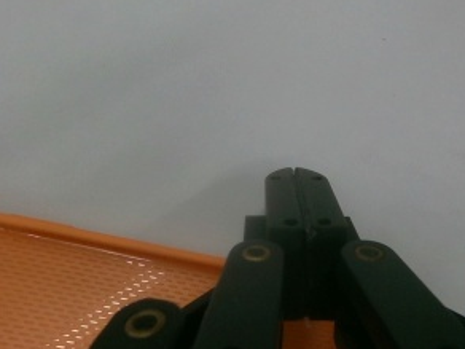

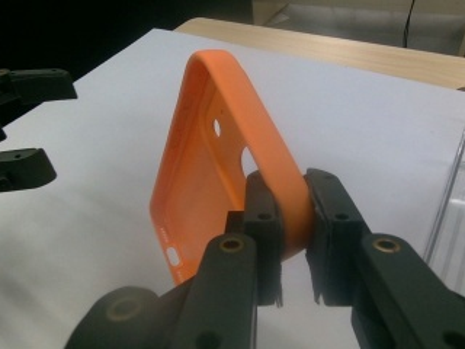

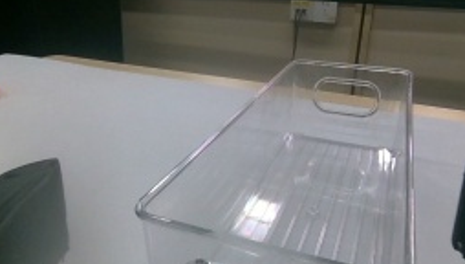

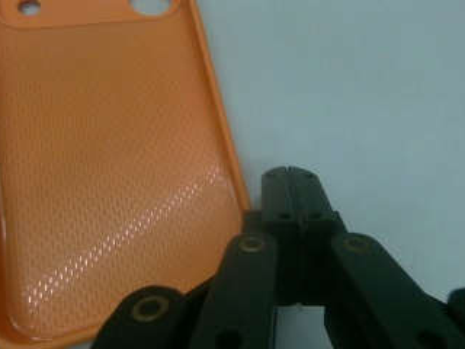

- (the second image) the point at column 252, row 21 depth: 141.8 cm
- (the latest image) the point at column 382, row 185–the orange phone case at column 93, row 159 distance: 10.3 cm
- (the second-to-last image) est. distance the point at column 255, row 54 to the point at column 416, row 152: 134.3 cm
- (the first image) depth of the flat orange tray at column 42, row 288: 10.2 cm
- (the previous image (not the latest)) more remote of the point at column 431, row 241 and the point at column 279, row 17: the point at column 279, row 17
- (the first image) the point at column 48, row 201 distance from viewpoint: 11.3 cm
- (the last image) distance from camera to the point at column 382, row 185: 12.1 cm
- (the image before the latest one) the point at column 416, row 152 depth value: 35.8 cm
